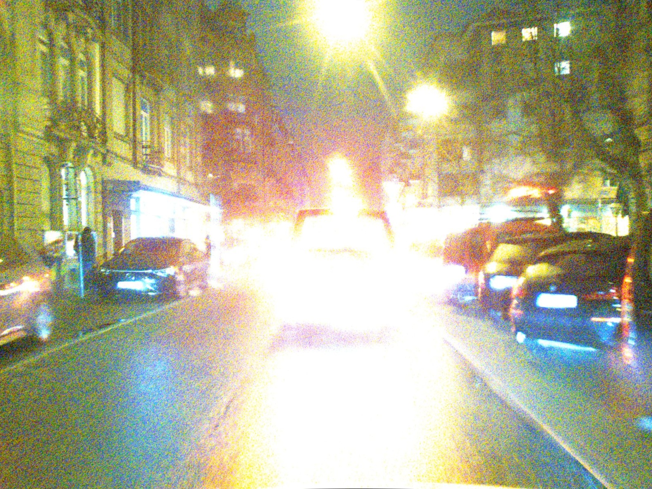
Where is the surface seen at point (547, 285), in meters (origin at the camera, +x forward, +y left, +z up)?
(7.72, -2.64, -0.47)

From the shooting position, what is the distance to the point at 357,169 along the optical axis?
86.2 feet

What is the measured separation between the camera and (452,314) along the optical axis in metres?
13.5

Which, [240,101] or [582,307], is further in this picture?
[240,101]

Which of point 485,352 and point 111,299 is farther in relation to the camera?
point 111,299

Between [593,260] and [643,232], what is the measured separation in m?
2.36

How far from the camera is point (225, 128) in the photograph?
60.4 m

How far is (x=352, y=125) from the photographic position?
86.4 ft

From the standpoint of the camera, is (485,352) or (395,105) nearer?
(485,352)

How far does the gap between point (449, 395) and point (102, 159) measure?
1864 centimetres

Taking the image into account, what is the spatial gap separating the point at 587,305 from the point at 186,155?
96.5ft

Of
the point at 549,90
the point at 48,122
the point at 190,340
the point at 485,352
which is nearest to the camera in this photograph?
the point at 485,352

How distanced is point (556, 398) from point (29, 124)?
1491cm

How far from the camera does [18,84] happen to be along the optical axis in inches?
655

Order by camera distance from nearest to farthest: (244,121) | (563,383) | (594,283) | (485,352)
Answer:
(563,383), (594,283), (485,352), (244,121)

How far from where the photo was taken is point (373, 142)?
26325mm

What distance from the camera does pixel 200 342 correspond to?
32.8 ft

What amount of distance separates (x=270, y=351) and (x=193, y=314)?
491 centimetres

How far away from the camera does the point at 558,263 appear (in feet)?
24.9

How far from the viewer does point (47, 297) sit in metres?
9.51

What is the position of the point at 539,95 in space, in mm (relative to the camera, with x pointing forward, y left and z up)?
(24964, -8218, 5475)

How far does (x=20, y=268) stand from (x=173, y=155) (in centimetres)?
2452

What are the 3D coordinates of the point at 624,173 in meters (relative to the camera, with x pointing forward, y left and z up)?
(20.02, -9.27, 2.11)
